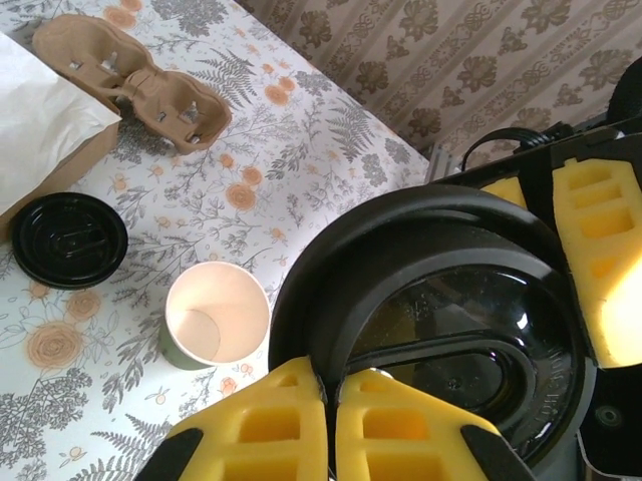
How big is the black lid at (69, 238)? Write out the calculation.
Physical size ≈ 9.1 cm
Opposite edges: (69, 192), (69, 289)
Apparent size = 289 − 192 = 97 px
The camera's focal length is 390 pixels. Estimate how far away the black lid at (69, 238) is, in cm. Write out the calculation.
Distance = focal length × physical size ÷ apparent size = 390 × 9.1 ÷ 97 = 36.6 cm
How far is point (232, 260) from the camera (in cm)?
46.7
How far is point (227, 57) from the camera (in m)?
0.611
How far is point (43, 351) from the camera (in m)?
0.337
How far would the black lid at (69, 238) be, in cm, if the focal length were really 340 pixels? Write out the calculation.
Distance = focal length × physical size ÷ apparent size = 340 × 9.1 ÷ 97 = 31.9 cm
